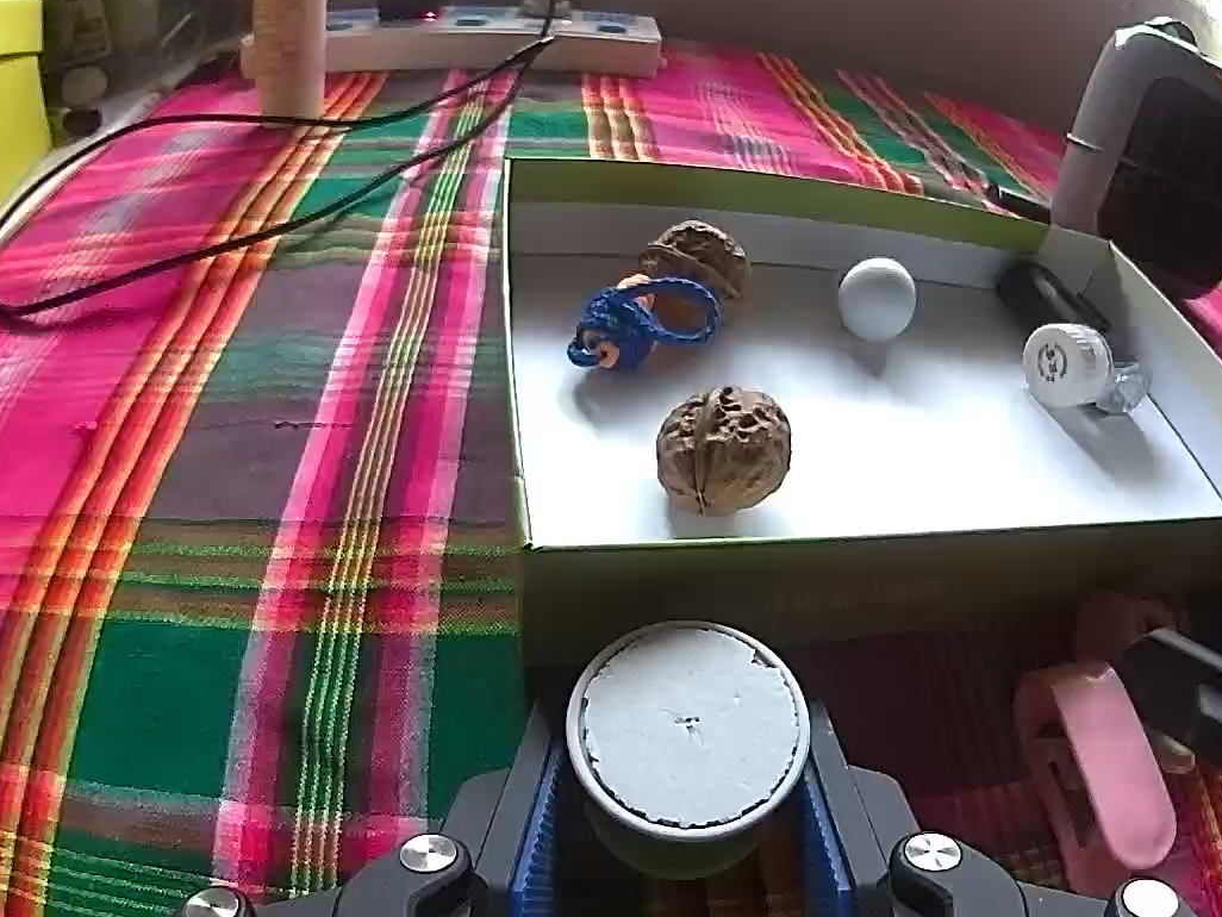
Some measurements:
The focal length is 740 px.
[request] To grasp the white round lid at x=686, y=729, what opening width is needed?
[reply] Approximately 33 millimeters.
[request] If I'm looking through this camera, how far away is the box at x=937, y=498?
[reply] Approximately 181 millimeters.
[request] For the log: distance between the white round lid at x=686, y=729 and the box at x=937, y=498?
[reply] Approximately 112 millimeters.
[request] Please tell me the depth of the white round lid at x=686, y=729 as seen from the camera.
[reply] Approximately 98 millimeters.
